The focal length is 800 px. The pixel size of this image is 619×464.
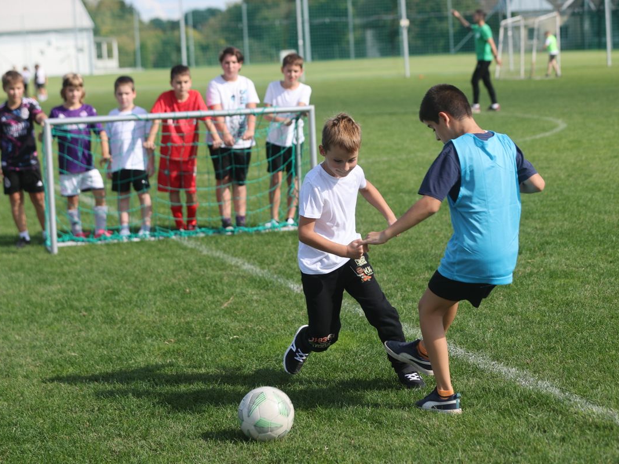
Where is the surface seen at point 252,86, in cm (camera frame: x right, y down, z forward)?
(-64, -164, 900)

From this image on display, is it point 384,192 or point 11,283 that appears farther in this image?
point 384,192

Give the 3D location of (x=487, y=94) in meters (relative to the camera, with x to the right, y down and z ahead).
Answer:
(5.27, -4.07, 23.62)

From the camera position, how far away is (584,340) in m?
4.77

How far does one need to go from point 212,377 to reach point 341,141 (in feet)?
5.57

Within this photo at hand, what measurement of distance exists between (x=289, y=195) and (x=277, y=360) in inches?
171

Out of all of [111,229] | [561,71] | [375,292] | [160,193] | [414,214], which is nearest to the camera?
[414,214]

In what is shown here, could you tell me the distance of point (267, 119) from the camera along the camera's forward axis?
912 cm

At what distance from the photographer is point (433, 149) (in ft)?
43.4

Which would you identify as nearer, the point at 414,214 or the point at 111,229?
the point at 414,214

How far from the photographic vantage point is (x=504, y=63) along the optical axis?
112 feet

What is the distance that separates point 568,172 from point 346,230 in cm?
677

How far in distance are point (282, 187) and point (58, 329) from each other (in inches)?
185

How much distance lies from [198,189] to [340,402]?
540 cm

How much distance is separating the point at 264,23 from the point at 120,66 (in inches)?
605

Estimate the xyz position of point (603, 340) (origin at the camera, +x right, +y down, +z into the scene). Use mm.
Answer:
(1748, 644, 4747)

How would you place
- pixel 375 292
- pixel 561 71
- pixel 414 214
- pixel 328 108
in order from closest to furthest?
pixel 414 214, pixel 375 292, pixel 328 108, pixel 561 71

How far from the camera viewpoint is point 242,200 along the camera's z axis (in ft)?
29.0

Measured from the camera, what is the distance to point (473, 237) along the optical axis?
12.3 feet

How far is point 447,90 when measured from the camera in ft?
12.4

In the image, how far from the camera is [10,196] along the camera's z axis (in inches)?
345

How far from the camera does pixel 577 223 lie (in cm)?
767
